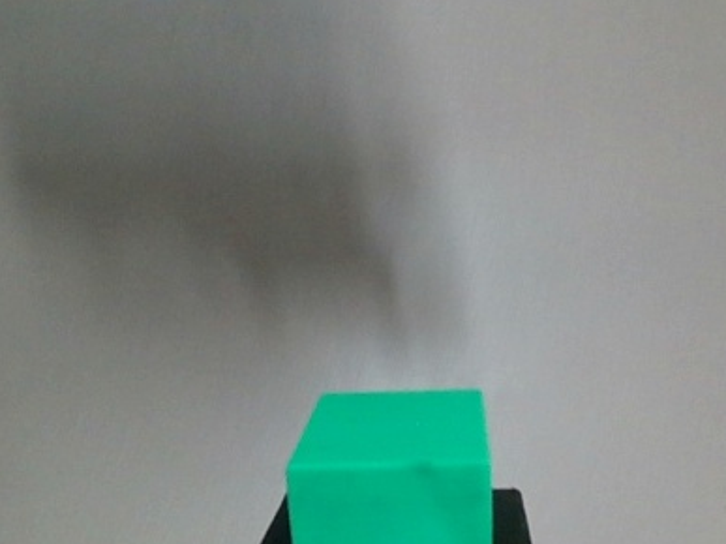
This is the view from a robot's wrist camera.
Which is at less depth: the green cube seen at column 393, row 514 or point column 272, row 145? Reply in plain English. Closer: the green cube seen at column 393, row 514
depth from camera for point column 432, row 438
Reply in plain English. Its depth is about 132 mm.
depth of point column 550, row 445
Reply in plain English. Looks like 264 mm.
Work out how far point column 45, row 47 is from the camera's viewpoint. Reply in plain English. It's roughly 246 mm from the lens.
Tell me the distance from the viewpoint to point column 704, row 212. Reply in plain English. Somewhere near 259 mm.
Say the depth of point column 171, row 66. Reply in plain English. The camera is 248 mm from point column 171, row 66.
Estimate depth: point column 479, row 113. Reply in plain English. The camera is 253 mm from point column 479, row 113.
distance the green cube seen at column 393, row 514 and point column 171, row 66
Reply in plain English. 180 mm
